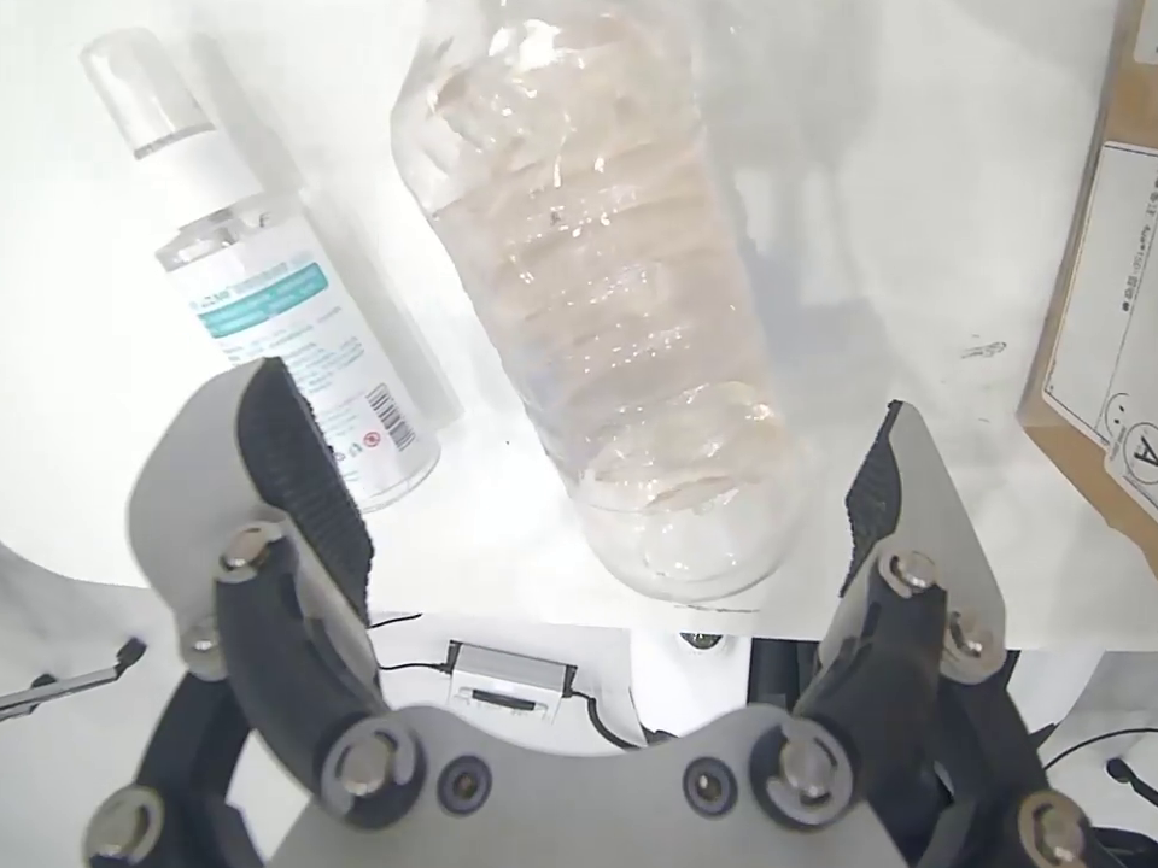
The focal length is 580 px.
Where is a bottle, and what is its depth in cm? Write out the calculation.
Position in the image: (246, 261)
Opposite edges: (99, 37), (403, 494)
Size in the image = sqrt((403 - 99)^2 + (494 - 37)^2) = 549 px
Real size ≈ 14.2 cm
Distance = focal length * real size / size in the image = 580 * 14.2 / 549 = 15.0 cm
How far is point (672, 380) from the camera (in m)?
0.12
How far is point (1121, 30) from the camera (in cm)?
12.9
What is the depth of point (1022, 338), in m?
0.17
